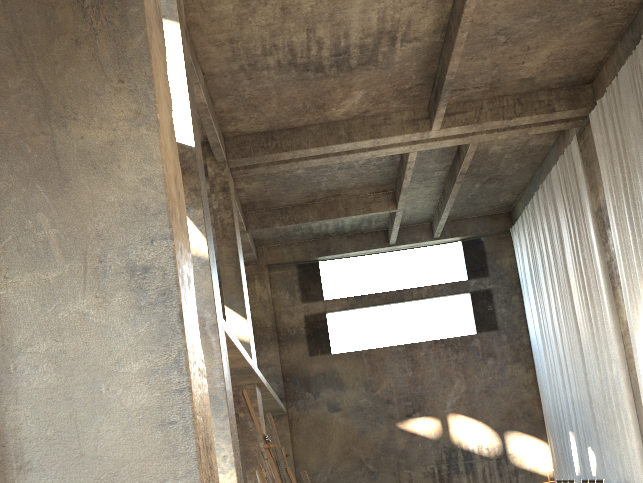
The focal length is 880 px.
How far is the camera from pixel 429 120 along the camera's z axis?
1993cm

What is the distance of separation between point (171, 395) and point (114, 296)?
594 mm

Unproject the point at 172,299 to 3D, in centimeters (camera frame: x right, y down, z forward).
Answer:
(-76, 30, 448)

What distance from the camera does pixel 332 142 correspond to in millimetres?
19837

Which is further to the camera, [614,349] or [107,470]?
[614,349]

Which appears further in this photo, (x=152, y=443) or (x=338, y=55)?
(x=338, y=55)

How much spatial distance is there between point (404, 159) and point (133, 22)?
17451 millimetres

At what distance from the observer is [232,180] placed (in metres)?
20.6

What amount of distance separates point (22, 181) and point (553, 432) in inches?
918

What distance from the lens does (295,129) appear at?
19939 millimetres

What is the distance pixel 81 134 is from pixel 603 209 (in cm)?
1712

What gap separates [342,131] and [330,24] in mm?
4166

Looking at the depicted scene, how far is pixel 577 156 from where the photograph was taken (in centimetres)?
2101

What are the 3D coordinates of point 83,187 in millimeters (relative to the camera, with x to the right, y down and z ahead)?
(-1243, -277, 4645)

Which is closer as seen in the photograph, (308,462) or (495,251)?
(308,462)

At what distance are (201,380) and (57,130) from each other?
1.52 meters

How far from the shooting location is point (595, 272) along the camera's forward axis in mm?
20467

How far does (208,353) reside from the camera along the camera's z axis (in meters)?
11.3

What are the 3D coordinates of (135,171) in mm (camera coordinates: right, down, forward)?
(-971, -359, 4663)

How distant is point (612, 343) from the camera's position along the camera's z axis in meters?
19.8

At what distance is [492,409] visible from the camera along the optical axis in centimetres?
2751

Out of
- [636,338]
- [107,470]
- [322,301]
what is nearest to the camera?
[107,470]

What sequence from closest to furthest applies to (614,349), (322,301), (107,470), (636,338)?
(107,470)
(636,338)
(614,349)
(322,301)
